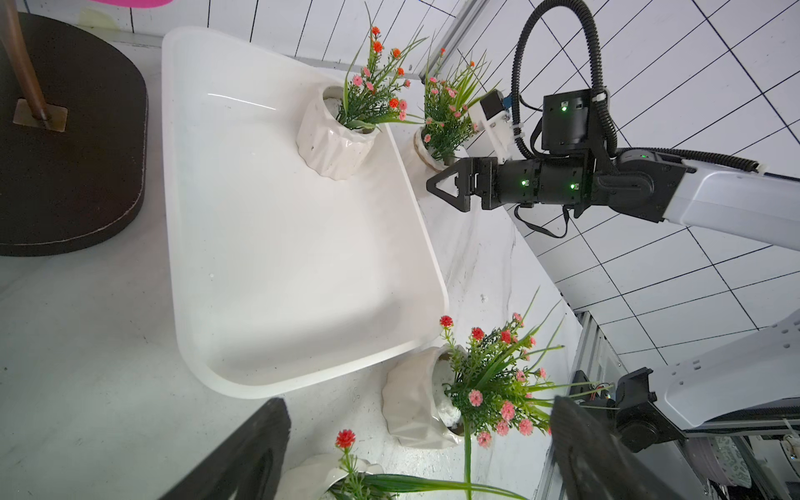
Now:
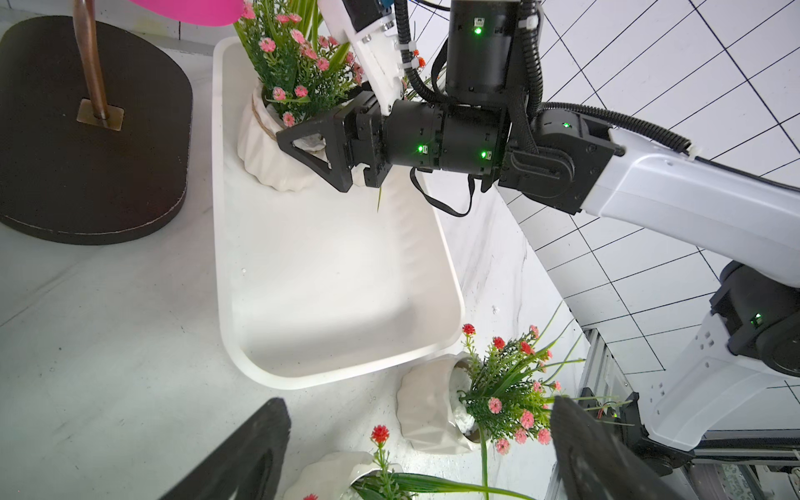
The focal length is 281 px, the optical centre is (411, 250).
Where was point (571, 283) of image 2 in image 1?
[562, 267]
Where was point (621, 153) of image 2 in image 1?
moved
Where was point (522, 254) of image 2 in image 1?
[511, 240]
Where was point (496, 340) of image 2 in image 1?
[475, 331]
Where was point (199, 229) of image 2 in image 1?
[160, 233]
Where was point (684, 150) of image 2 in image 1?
moved
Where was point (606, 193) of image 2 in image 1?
moved
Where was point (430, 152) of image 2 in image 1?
moved
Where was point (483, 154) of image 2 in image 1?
moved
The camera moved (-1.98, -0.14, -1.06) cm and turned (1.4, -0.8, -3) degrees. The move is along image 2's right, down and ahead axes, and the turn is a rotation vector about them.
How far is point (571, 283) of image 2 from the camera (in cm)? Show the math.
Same point in image 1: (562, 267)
Lens distortion: small
With the camera's turn undone = (562, 267) rotated by (-1.4, 0.8, 3) degrees = (566, 282)
Shift in x = 566 - 571 = -5 px, too small to triangulate
Estimated depth: about 71.0 cm
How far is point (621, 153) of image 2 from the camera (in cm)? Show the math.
Same point in image 1: it moved, so can't triangulate
Estimated depth: about 21.2 cm
